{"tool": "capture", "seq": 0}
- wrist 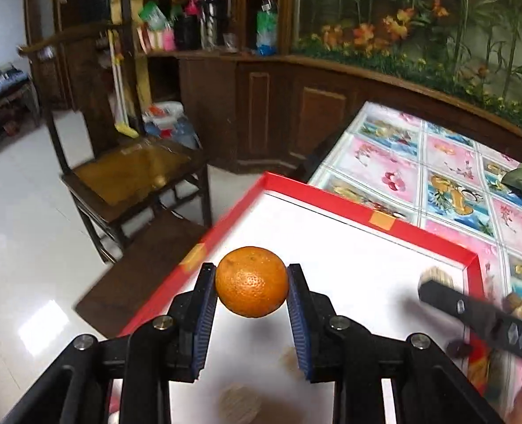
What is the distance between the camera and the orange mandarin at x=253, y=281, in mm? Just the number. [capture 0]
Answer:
102
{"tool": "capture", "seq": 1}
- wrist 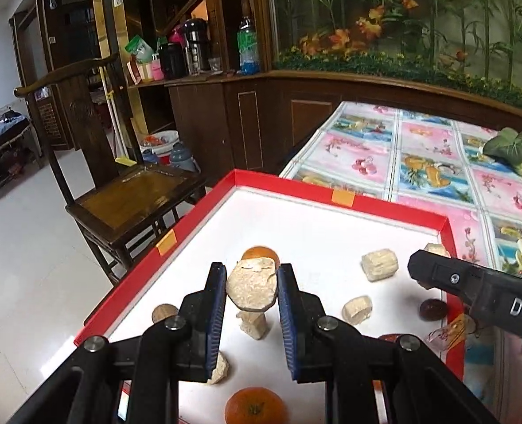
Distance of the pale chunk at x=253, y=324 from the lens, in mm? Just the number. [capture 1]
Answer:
172
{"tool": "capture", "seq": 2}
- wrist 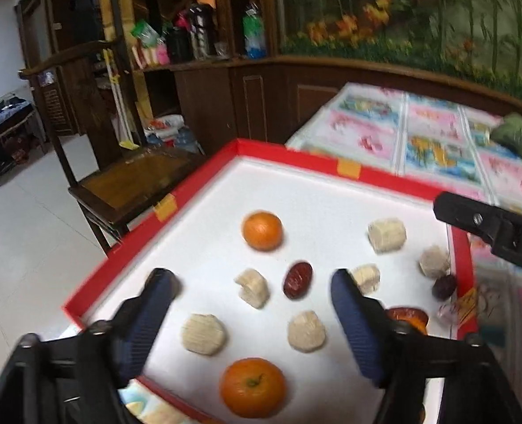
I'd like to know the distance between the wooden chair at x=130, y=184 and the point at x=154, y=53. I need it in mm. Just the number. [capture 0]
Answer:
1152
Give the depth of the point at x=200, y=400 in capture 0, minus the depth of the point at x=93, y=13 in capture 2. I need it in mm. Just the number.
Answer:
-2482
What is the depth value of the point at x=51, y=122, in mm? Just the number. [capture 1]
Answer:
2759
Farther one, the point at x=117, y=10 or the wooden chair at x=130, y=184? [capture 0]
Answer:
point at x=117, y=10
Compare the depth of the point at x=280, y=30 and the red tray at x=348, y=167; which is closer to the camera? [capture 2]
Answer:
red tray at x=348, y=167
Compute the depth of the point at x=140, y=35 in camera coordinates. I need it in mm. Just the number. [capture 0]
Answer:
1406
